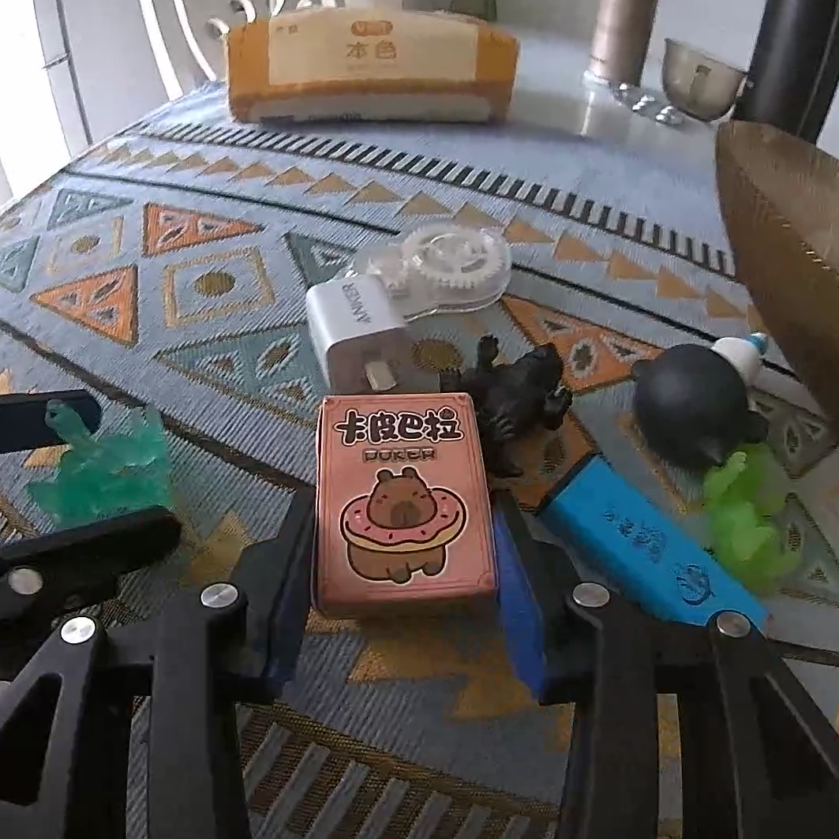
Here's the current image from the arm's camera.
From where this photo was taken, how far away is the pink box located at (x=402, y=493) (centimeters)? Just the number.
10.8
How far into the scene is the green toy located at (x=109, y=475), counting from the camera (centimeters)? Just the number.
11.9
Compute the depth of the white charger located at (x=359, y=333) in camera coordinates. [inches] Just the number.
5.4
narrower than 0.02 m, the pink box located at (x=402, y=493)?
No.
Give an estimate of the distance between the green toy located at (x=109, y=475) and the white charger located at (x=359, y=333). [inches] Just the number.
3.3
